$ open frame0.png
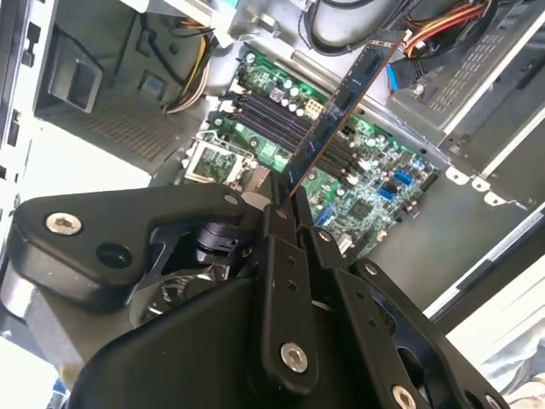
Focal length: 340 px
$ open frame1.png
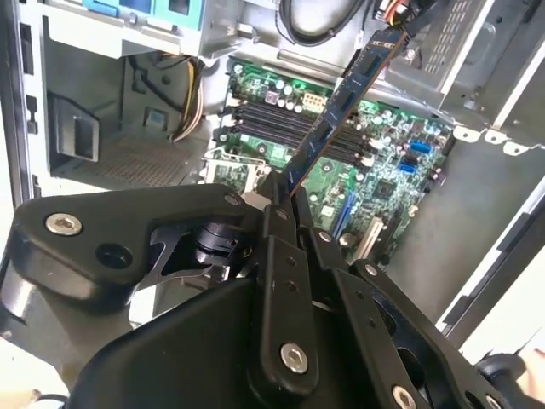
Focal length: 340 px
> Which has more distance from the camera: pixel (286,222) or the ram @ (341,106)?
The ram @ (341,106)
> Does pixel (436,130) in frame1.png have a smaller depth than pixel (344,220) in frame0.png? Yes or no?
Yes
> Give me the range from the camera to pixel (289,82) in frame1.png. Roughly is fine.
335 mm
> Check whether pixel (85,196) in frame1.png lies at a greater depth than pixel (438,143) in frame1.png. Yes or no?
No
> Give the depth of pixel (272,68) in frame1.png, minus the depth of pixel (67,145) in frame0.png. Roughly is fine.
112 mm
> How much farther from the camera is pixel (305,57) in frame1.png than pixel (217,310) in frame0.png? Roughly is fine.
264 mm
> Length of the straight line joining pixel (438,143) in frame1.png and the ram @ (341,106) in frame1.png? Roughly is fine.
262 mm
